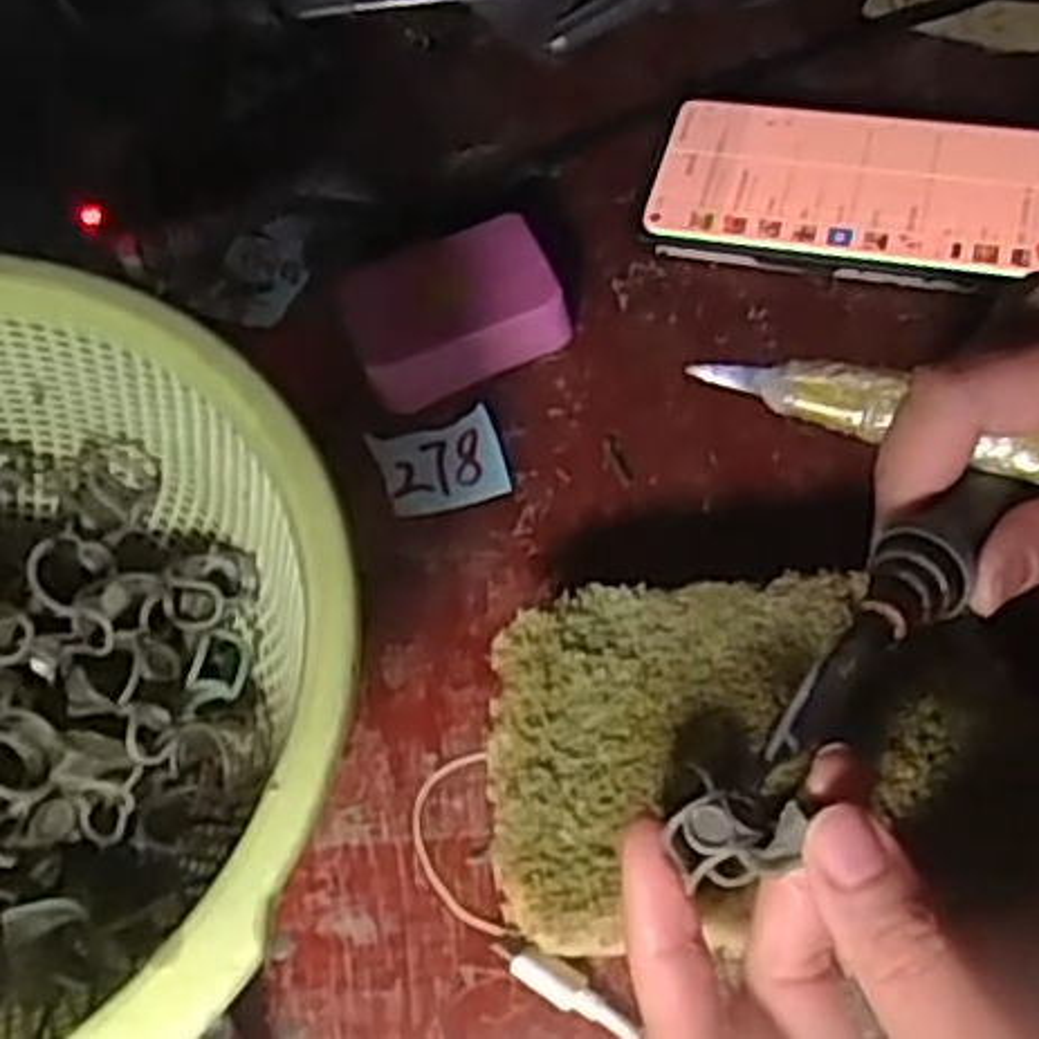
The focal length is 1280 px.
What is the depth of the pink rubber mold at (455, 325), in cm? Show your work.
Endpoints: (356, 356), (555, 271)
Real size ≈ 7.4 cm
Size in the image = sqrt((555 - 356)^2 + (356 - 271)^2) = 216 px
Depth = focal length * real size / size in the image = 1280 * 7.4 / 216 = 43.9 cm
